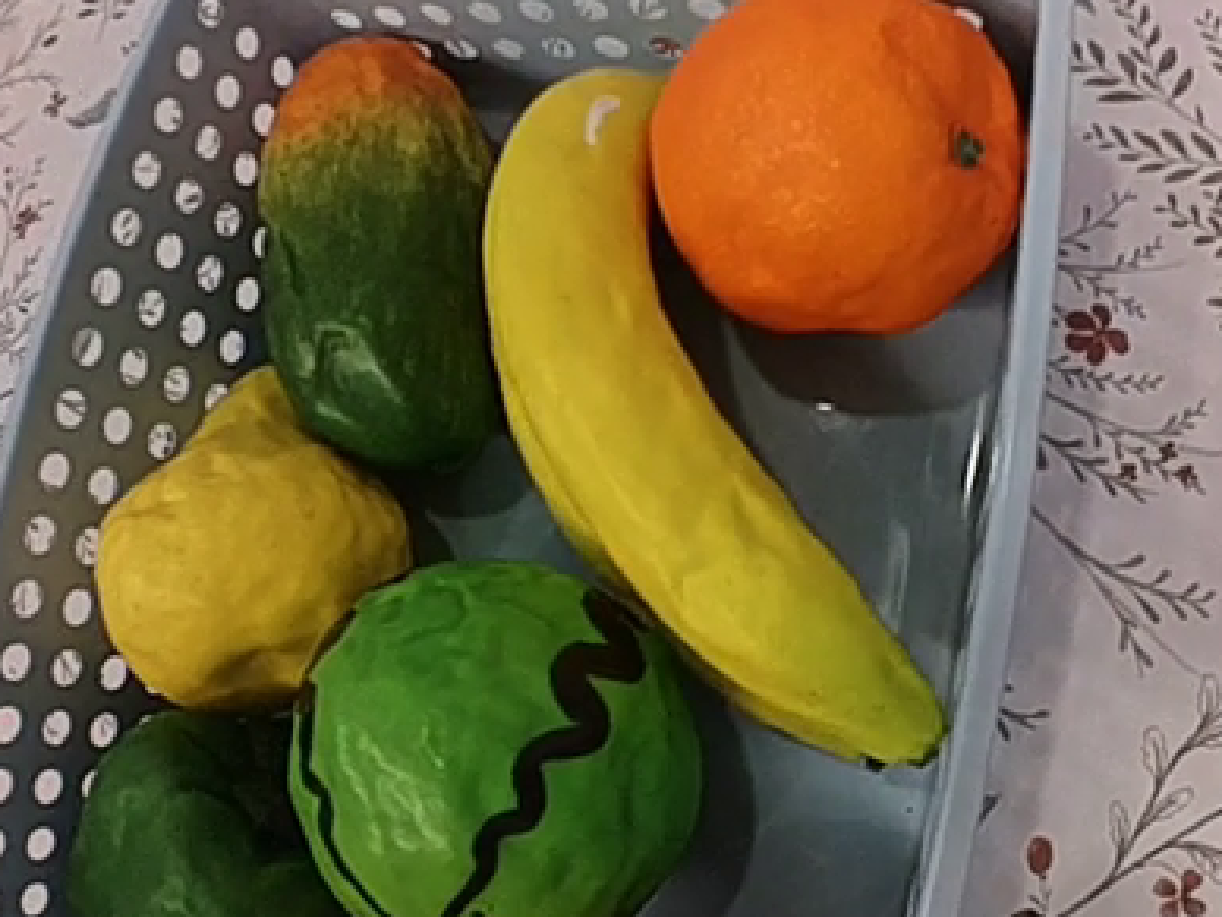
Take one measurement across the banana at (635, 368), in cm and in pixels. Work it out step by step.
Real span: about 13.3 cm
Opposite edges: (522, 117), (803, 740)
Span in pixels = sqrt((803 - 522)^2 + (740 - 117)^2) = 683 px
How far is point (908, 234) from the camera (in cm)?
18.1
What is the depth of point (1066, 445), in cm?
23.3
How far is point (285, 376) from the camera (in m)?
0.228
